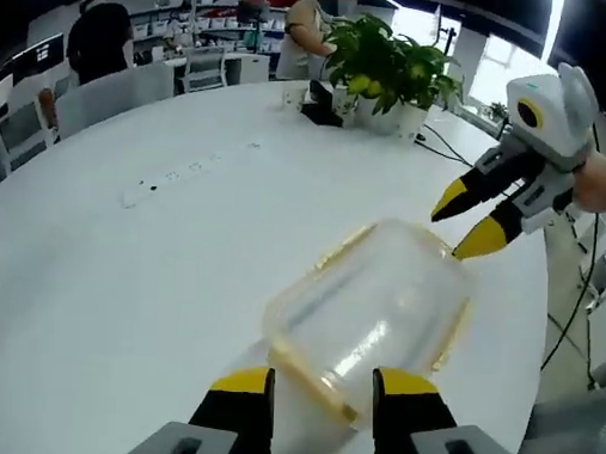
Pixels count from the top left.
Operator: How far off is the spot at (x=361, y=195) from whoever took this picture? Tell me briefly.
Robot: Somewhere near 386 mm.
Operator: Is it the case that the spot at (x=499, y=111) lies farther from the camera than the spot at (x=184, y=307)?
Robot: yes
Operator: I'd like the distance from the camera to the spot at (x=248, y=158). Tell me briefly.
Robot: Roughly 424 mm from the viewpoint.
